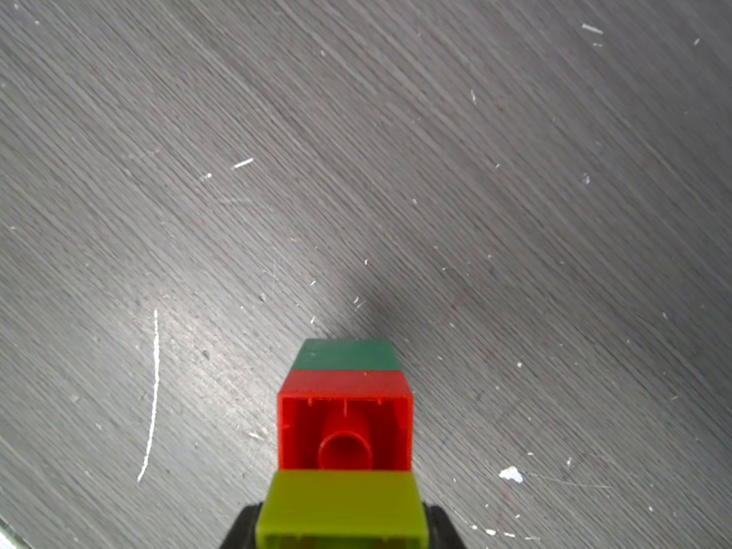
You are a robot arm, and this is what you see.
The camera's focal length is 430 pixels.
**Question:** How far is the spot at 618,362 from where the picture was taken, in inches? Answer in a sentence.
**Answer:** In camera coordinates, the spot at 618,362 has a depth of 7.9 in.

**Question:** Report the depth value at the red brick located at 343,427. Report lengths in inches. Answer in a sentence.
**Answer:** The camera sees the red brick located at 343,427 at a depth of 3.7 in.

**Question:** distance the red brick located at 343,427 and the spot at 54,110
Report lengths in inches. Answer in a sentence.
**Answer:** The segment joining the red brick located at 343,427 and the spot at 54,110 has a length of 7.6 in.

